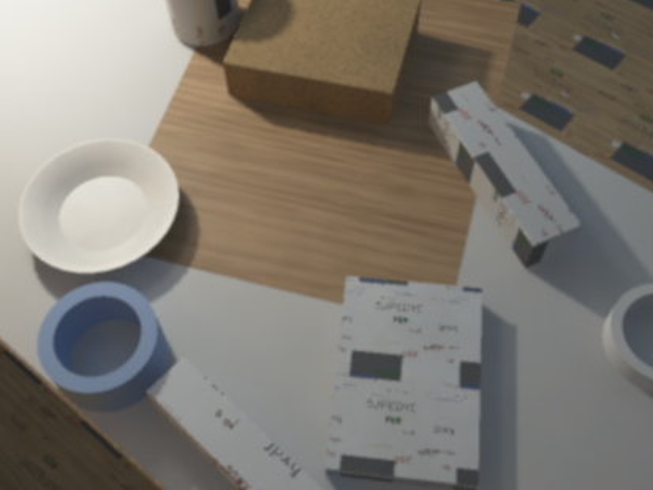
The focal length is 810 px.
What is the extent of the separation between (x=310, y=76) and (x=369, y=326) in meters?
0.272

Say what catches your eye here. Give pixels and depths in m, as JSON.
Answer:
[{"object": "box", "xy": [503, 174], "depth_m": 0.761}]

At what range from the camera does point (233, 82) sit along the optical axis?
2.805ft

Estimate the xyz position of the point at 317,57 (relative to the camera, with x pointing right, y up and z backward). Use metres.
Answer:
(-0.010, 0.192, -0.833)

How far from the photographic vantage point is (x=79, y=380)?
65.6cm

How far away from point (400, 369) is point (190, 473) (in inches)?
7.76

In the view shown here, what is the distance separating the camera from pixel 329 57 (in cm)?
83.2

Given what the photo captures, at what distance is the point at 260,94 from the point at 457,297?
0.312 meters

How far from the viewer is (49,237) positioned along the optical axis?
772mm

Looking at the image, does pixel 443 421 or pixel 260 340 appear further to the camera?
pixel 260 340

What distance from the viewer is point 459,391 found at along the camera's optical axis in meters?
0.676

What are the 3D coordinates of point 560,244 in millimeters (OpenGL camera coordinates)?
(213, 0, -745)

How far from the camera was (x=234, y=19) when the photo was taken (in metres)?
0.904

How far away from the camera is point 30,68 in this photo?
2.960 feet

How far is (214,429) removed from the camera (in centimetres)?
64.5

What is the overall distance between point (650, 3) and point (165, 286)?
1796 millimetres
